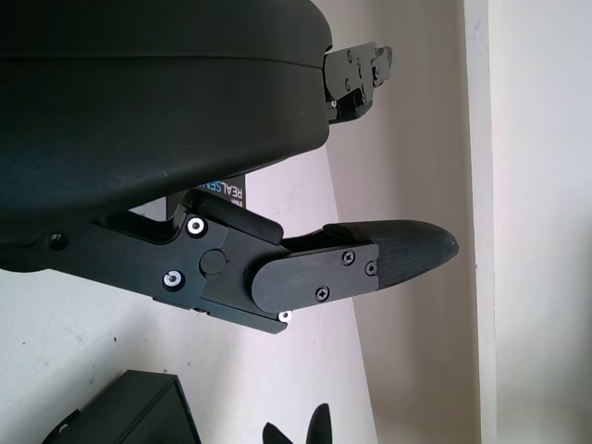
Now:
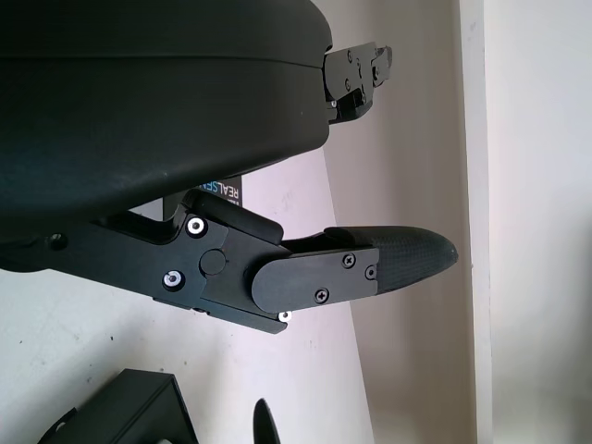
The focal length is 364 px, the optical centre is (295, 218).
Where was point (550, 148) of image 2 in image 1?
[556, 147]
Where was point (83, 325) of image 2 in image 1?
[86, 325]
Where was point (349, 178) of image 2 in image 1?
[352, 178]
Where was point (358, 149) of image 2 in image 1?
[361, 149]
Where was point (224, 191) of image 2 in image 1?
[227, 191]
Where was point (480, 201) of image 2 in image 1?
[484, 200]
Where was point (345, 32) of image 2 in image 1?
[347, 32]
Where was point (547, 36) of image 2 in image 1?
[552, 34]
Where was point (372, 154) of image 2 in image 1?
[375, 153]
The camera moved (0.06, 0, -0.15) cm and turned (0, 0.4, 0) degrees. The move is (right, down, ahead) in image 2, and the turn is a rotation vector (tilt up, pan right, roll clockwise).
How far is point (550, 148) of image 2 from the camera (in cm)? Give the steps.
In image 1: (556, 147)
Lens distortion: small
Without the rotation = (556, 147) rotated by (0, -0.4, 0) degrees = (552, 147)
Disparity in x = 552 - 550 = 2 px, too small to triangulate
Depth by eye ~ 43.4 cm
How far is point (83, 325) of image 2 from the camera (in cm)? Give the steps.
In image 1: (86, 325)
Lens distortion: small
Without the rotation = (86, 325) rotated by (0, -0.4, 0) degrees = (83, 325)
Disparity in x = 83 - 83 = 0 px, too small to triangulate
Depth by eye ~ 15.7 cm
